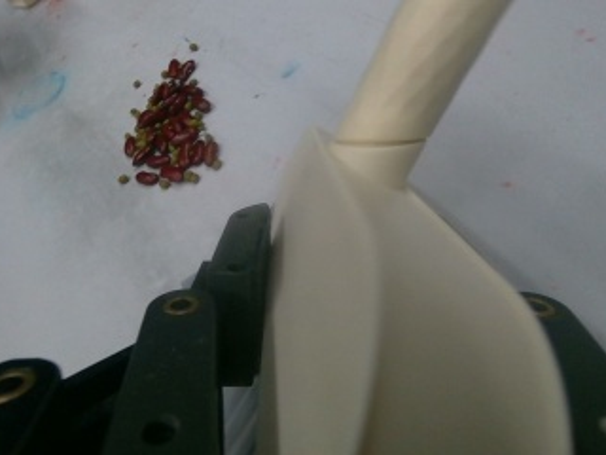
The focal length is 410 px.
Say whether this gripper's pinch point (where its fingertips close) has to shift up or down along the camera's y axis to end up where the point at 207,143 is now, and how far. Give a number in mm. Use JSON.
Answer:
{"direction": "up", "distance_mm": 52}

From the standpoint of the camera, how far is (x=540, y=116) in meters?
0.168

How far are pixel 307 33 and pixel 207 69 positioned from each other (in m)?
0.065

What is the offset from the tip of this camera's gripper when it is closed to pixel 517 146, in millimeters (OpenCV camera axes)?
(78, -39, 52)

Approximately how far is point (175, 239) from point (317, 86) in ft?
0.352

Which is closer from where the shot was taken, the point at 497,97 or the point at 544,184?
the point at 544,184

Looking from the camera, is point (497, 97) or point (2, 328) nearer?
point (497, 97)

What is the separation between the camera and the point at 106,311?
194mm

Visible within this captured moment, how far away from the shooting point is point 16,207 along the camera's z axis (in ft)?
0.834

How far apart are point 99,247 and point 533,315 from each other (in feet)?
0.675

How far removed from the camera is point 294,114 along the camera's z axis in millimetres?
212

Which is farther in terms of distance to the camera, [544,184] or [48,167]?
[48,167]

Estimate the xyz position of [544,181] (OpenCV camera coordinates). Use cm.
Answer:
(9.1, -1.8, 15.6)

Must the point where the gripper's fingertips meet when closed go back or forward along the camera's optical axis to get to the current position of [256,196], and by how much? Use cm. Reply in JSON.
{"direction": "forward", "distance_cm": 8.3}

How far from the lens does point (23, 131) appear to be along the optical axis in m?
0.291

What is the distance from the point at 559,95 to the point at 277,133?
0.412 feet

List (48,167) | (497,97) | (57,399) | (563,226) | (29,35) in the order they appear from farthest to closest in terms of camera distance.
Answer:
1. (29,35)
2. (48,167)
3. (497,97)
4. (563,226)
5. (57,399)

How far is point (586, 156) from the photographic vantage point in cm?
15.5

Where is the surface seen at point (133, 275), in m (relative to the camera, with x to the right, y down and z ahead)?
(-0.082, 0.023, 0.198)

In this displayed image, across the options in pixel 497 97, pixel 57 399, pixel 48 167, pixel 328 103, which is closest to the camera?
pixel 57 399

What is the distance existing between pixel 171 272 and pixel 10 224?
0.434 feet

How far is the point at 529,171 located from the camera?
15.9 cm

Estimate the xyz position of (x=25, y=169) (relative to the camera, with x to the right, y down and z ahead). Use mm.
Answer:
(-184, -38, 270)

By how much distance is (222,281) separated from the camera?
0.076 meters

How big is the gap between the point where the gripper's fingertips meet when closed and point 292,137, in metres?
0.107

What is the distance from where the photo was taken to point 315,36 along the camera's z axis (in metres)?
0.234

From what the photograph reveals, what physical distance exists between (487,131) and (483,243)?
0.051m
